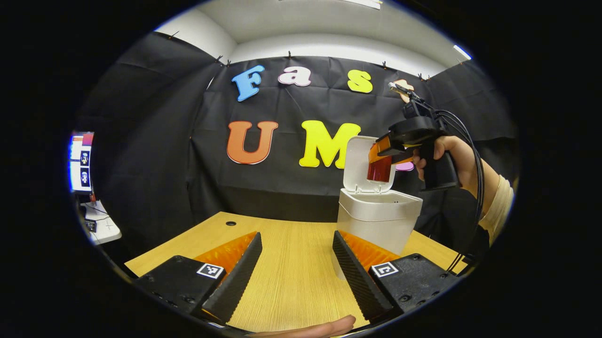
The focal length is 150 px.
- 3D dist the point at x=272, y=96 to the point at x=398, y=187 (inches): 38
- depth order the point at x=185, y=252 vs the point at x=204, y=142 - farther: point at x=204, y=142
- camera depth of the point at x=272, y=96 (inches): 31
